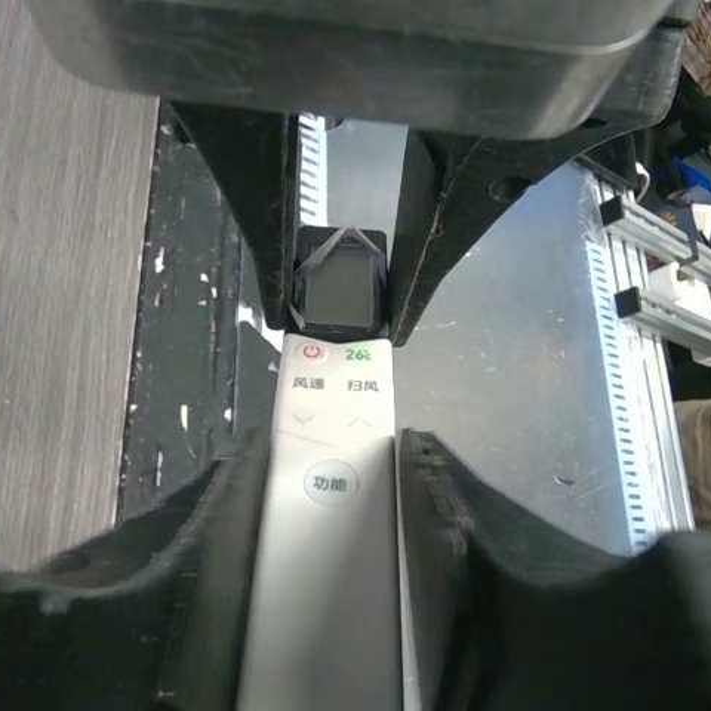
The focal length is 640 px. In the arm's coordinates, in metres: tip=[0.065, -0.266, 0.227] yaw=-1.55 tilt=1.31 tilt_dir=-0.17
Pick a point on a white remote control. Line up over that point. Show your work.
White remote control: at (322, 621)
Spot straight below the gripper: (337, 435)
Gap right in the image ~ -0.015 m
Gap up in the image ~ -0.040 m
Image right, in the arm's axes = (cos(yaw), sin(yaw)) = (cos(-1.55), sin(-1.55)) = (0.021, -1.000)
Image up, in the arm's axes = (-sin(yaw), cos(yaw)) = (1.000, 0.021)
Move = gap right * image right + gap up * image up = -0.015 * (0.021, -1.000) + (-0.040) * (1.000, 0.021) = (-0.040, 0.014) m
New position = tip + move = (0.065, -0.266) + (-0.040, 0.014) = (0.025, -0.252) m
Length of the move = sqrt((-0.040)**2 + 0.014**2) = 0.042 m
Already lined up (within 0.02 m)? 0.042 >= 0.02, so no
